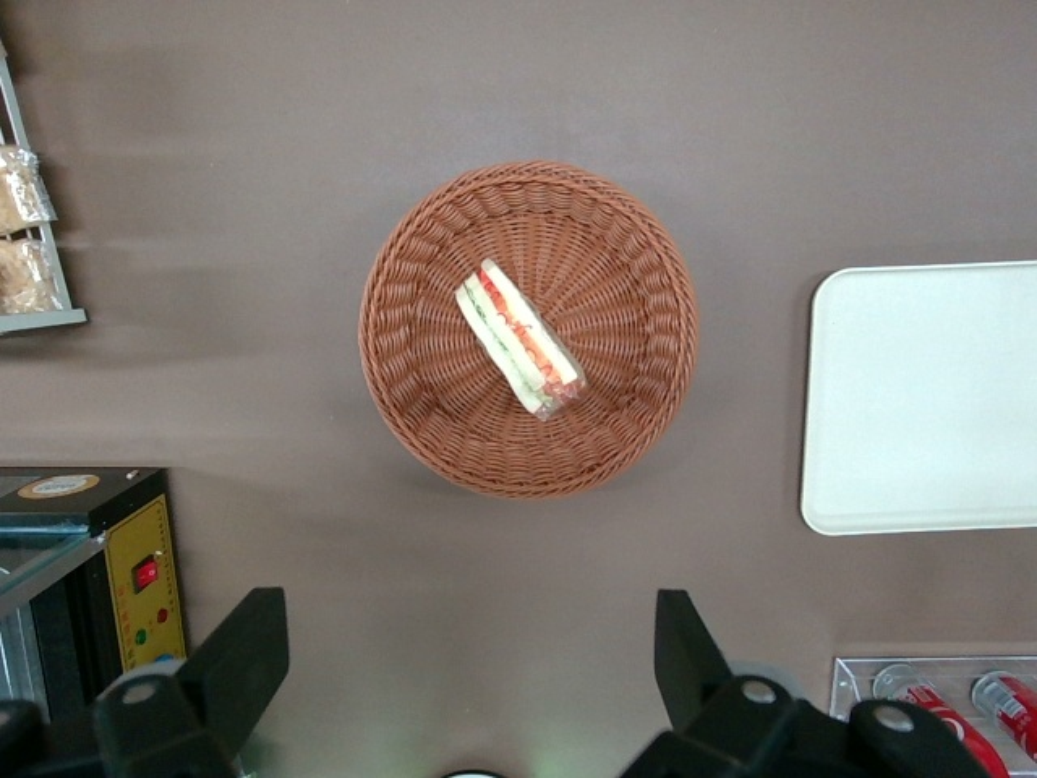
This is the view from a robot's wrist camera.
Prompt: Can you tell whether the basket @ column 629, row 284 is broader than 50 centimetres? Yes or no?
Response: no

Prompt: Find the depth of the basket @ column 629, row 284. Roughly is fine.
Response: 57 centimetres, roughly.

